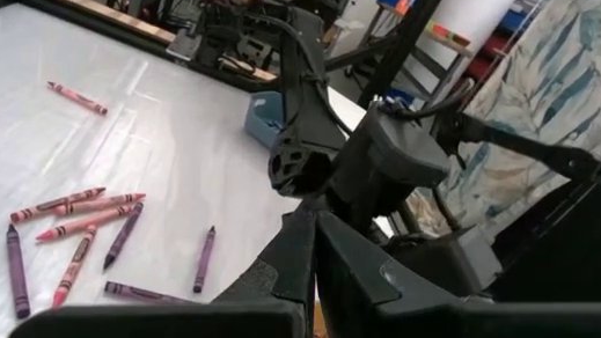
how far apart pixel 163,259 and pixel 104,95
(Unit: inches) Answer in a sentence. The distance of pixel 163,259 from pixel 104,95 is about 12.5 in.
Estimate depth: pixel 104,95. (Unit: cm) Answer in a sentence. The estimated depth of pixel 104,95 from the camera is 55.0 cm.
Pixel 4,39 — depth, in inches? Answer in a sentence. Pixel 4,39 sits 20.9 in from the camera.
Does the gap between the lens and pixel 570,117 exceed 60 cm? Yep.
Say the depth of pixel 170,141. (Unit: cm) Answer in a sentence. The range from the camera to pixel 170,141 is 53.9 cm.
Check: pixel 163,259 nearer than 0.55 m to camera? Yep.
